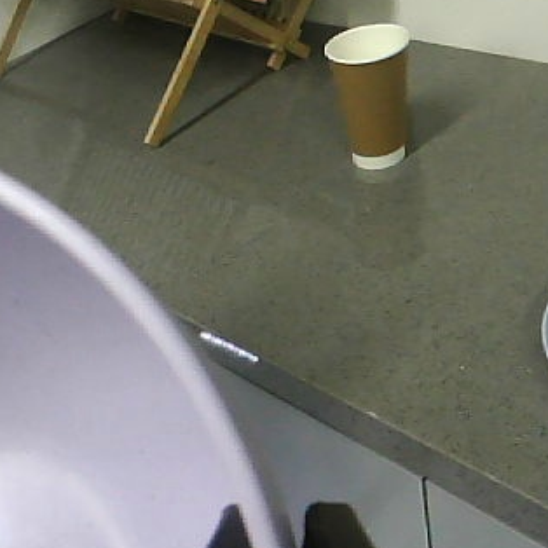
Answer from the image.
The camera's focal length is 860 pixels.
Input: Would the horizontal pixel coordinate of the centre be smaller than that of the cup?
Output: yes
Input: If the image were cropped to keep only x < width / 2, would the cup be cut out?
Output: yes
